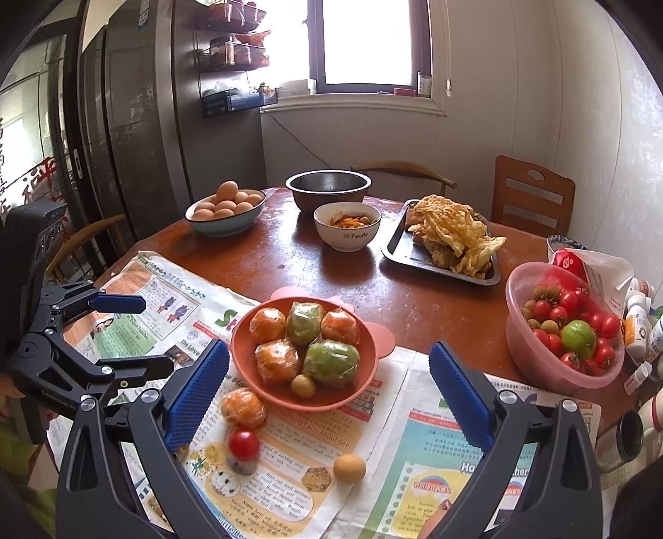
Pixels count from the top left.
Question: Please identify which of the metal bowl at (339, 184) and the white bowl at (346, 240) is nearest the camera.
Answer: The white bowl

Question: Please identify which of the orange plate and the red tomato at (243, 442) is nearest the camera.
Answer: The red tomato

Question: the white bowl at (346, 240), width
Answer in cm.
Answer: About 10.0 centimetres

